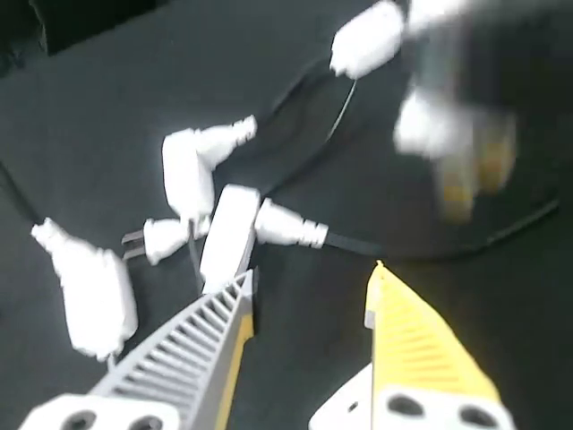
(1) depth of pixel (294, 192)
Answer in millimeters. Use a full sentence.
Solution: In this image, the depth of pixel (294, 192) is roughly 258 millimeters.
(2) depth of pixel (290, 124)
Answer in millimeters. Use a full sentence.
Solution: In this image, the depth of pixel (290, 124) is roughly 288 millimeters.
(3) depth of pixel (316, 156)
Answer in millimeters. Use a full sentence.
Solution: In this image, the depth of pixel (316, 156) is roughly 268 millimeters.
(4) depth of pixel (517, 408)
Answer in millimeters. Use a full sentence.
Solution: In this image, the depth of pixel (517, 408) is roughly 175 millimeters.
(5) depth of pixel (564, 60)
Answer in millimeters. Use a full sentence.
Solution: In this image, the depth of pixel (564, 60) is roughly 260 millimeters.
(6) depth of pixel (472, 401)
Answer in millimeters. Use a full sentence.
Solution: In this image, the depth of pixel (472, 401) is roughly 75 millimeters.
